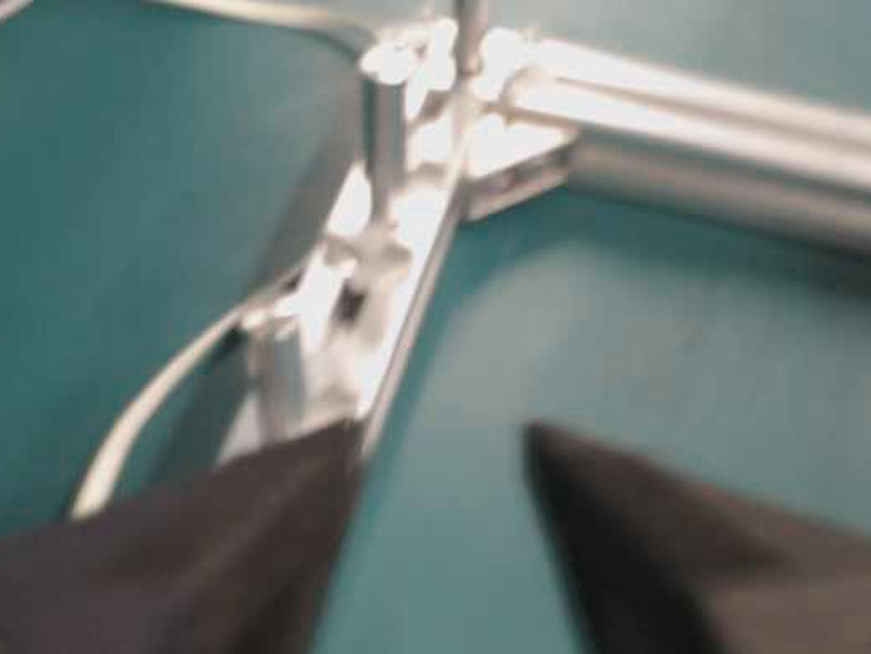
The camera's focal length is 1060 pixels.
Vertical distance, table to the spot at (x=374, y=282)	31 millimeters.
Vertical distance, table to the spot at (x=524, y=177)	15 millimeters.
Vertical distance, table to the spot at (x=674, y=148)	27 millimeters.
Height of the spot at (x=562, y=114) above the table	32 millimeters.
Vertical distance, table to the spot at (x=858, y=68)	0 millimeters.
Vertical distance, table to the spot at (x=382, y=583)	0 millimeters.
